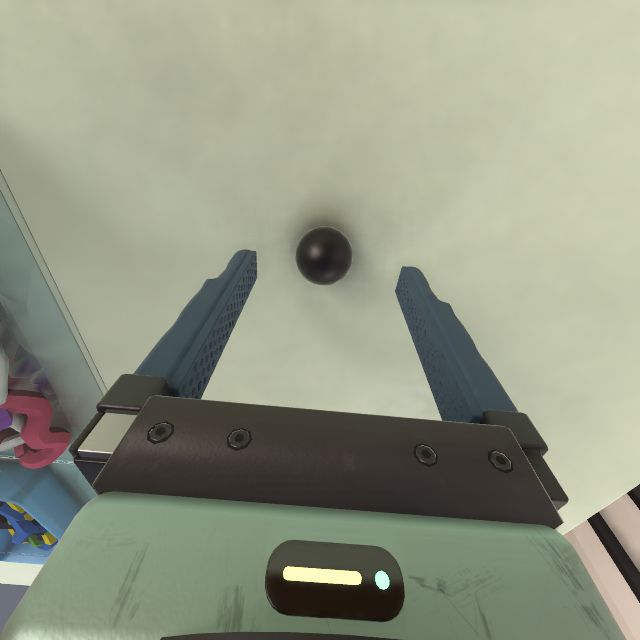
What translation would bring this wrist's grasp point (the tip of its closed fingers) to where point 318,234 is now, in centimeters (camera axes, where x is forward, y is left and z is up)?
(-0.2, 0.6, 2.1)

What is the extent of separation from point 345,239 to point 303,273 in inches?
1.24

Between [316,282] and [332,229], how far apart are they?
3.2 centimetres

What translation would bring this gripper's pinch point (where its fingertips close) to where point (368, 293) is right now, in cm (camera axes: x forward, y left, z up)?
(4.4, -3.1, -0.8)

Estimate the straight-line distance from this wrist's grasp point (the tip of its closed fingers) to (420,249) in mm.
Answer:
69

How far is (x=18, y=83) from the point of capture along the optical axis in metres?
0.148

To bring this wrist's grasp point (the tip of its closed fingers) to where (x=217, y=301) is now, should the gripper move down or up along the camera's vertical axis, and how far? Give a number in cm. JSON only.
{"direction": "down", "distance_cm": 2.0}

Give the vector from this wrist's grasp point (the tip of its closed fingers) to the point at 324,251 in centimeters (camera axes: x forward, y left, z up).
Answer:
(-0.5, 0.2, 1.0)

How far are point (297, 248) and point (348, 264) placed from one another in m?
0.032

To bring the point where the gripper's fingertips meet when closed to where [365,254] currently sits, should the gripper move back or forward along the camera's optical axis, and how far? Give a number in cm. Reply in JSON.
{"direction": "forward", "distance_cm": 2.7}

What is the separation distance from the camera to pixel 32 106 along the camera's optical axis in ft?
0.502

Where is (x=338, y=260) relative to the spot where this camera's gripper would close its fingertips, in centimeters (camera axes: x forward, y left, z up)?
(-0.2, -0.6, 0.6)

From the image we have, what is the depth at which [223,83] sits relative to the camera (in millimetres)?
145

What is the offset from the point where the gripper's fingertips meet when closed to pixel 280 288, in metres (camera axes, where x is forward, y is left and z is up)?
(0.045, 0.033, -0.005)

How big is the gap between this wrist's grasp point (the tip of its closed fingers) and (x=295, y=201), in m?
0.049

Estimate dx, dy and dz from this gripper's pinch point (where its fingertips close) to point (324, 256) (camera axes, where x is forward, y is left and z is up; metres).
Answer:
(-0.005, 0.002, 0.008)

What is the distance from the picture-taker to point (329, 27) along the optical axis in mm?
132

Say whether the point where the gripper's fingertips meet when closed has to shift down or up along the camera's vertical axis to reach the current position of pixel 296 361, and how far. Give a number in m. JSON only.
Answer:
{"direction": "down", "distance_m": 0.064}

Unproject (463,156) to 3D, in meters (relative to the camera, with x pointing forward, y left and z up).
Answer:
(0.159, -0.079, 0.090)

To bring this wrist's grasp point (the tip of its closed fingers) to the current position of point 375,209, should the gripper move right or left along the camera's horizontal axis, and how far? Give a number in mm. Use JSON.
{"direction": "right", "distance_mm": 29}
